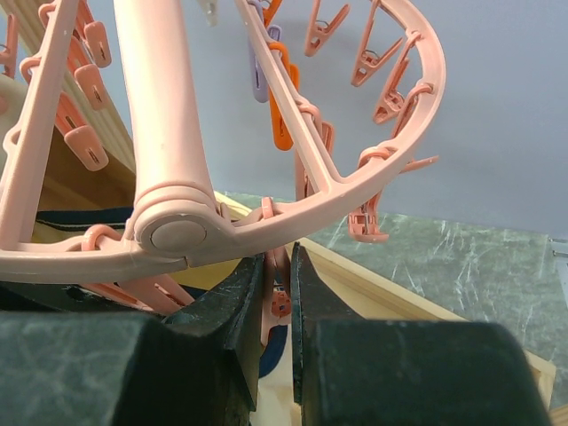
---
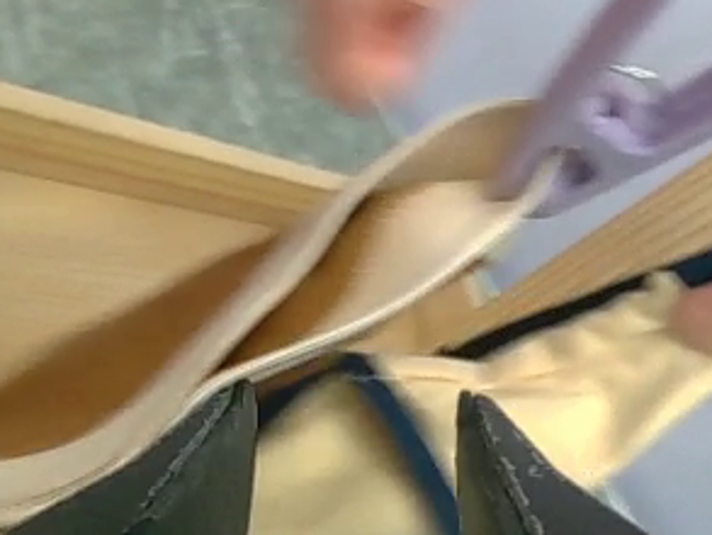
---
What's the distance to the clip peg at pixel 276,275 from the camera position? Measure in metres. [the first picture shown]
0.140
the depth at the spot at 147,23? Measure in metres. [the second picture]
0.634
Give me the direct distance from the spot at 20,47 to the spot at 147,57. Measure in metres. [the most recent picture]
0.088
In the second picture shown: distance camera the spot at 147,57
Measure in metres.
0.617
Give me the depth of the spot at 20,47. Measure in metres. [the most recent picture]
0.551
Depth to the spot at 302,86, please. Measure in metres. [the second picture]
0.715
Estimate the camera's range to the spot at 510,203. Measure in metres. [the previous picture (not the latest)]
0.548
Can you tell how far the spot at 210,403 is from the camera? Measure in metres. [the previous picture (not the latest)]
0.062
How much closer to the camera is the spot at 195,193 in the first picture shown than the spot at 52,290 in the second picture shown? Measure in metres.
0.371
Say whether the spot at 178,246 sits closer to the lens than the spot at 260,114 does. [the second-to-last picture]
yep
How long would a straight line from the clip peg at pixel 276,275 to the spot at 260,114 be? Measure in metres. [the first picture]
0.427
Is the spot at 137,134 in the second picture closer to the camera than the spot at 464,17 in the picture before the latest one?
nope
